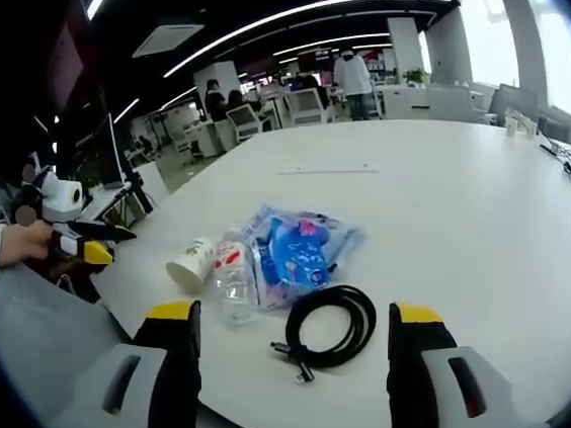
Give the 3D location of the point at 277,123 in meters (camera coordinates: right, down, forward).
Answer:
(-0.146, -1.637, 3.624)

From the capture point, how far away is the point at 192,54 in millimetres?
3603

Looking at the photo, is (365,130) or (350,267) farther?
(365,130)

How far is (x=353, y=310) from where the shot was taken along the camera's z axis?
0.749 ft

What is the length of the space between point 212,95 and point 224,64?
2.926 metres

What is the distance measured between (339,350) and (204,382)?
0.563 ft

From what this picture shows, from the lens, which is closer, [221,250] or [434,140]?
[221,250]

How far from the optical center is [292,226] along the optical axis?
0.346 metres

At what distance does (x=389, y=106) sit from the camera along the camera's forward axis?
2490mm

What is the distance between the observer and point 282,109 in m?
3.634

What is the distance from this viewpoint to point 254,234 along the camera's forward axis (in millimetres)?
404

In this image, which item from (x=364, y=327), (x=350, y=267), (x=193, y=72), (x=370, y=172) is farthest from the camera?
(x=193, y=72)

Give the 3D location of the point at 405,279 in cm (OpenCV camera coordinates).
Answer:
(16.0, 9.0, 24.4)

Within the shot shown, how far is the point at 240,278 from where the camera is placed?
26.8 cm

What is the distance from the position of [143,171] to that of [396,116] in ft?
10.759

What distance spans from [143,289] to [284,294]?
12.59 inches

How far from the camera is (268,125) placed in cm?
313.9

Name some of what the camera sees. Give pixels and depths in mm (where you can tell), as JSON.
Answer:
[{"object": "bottle", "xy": [232, 280], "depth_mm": 268}, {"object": "bag", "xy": [297, 248], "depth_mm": 307}, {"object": "cable", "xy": [328, 327]}, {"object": "cup", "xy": [191, 263], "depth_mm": 307}, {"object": "table", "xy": [465, 218], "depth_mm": 286}]
